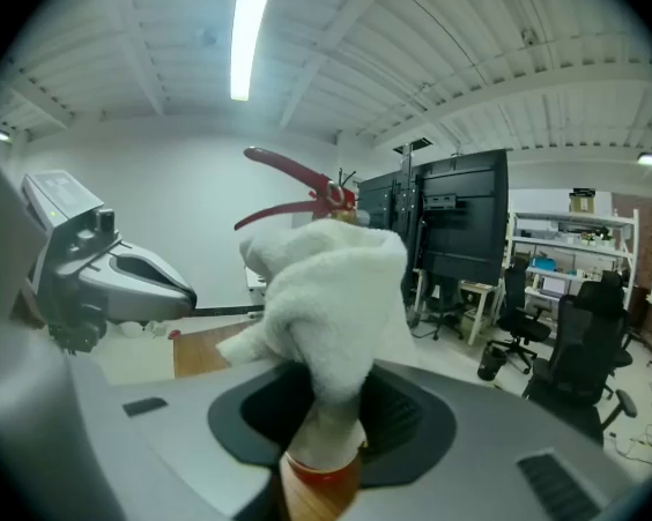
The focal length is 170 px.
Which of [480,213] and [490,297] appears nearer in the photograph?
[480,213]

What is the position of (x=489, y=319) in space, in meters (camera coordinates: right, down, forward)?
(2.474, 0.895, 1.943)

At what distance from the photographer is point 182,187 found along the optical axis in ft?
5.833

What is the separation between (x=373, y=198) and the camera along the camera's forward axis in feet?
4.430

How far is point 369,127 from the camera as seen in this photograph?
7.683 ft

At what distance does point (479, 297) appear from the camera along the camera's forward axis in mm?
2189

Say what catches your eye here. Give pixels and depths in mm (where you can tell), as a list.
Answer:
- cloth (325, 289)
- red lever (301, 173): 148 mm

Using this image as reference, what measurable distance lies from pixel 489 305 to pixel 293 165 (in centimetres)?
331.3

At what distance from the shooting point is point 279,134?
2.220 metres

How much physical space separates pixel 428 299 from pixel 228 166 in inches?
125.03

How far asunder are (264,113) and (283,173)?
0.997 metres

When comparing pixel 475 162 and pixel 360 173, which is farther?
pixel 360 173

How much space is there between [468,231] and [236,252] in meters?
2.452

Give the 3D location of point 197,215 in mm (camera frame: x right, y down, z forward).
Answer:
(-1652, -578, 1924)

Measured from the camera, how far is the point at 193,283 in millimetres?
2001

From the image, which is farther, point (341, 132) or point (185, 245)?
point (341, 132)

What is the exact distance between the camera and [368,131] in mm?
2434

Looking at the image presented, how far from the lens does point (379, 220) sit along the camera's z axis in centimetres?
126.6
